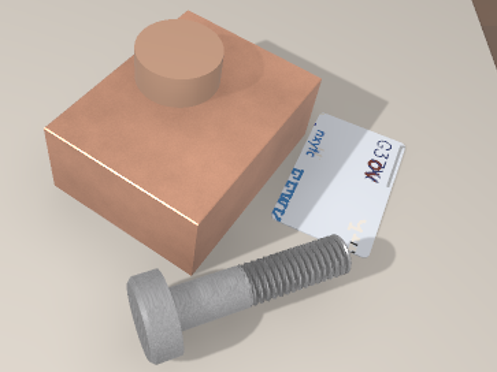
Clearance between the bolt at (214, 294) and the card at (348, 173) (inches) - 0.6 inches
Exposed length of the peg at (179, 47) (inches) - 0.8 inches
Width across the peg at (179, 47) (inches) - 1.7 inches
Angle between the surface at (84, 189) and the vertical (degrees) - 0°
